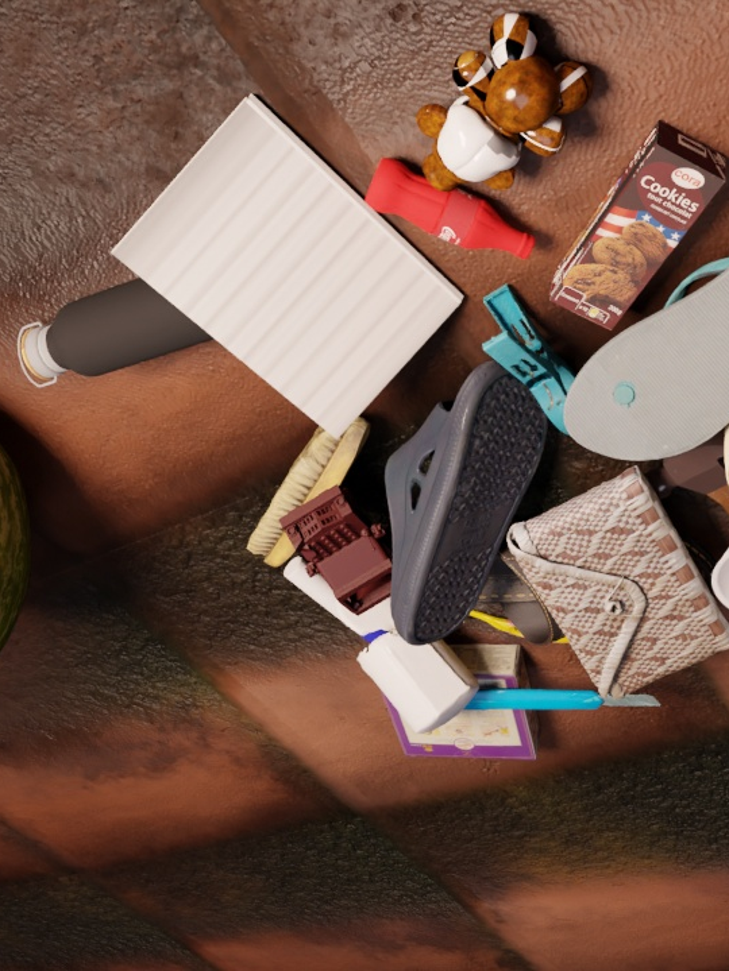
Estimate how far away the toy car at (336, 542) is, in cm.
105.1
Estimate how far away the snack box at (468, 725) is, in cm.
125.9
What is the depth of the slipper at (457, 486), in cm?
100.4
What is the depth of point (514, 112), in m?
0.753
